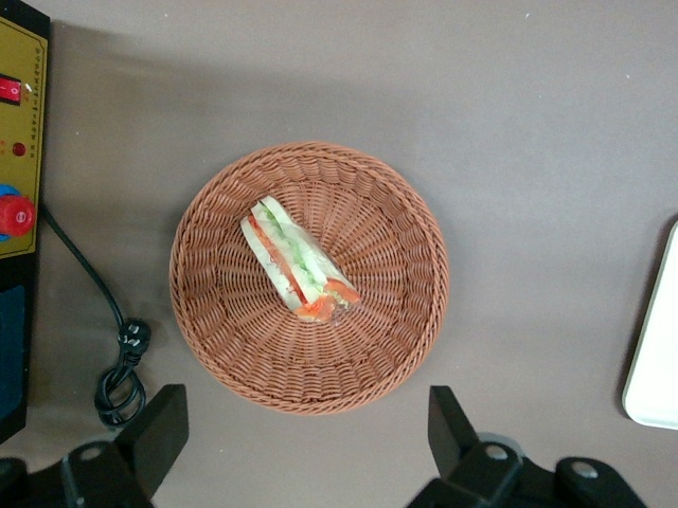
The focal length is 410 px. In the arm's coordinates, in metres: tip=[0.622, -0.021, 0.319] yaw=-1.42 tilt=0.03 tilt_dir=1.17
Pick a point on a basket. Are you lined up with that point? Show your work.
Basket: pixel (381, 277)
Where the gripper would land: (332, 285)
Offset right in the picture ≈ 0.050 m
Offset up in the picture ≈ -0.015 m
Picture right, in the arm's axes = (cos(yaw), sin(yaw)) = (cos(-1.42), sin(-1.42)) = (0.150, -0.989)
Picture up, in the arm's axes = (-sin(yaw), cos(yaw)) = (0.989, 0.150)
Move = offset right × picture right + offset up × picture up = 0.050 × (0.150, -0.989) + (-0.015) × (0.989, 0.150) = (-0.007, -0.052) m
Target = tip + move = (0.622, -0.021) + (-0.007, -0.052) = (0.615, -0.073) m
Length of the move = √((-0.007)² + (-0.052)²) = 0.052 m
Lined up (within 0.02 m)? 0.052 ≥ 0.02, so no
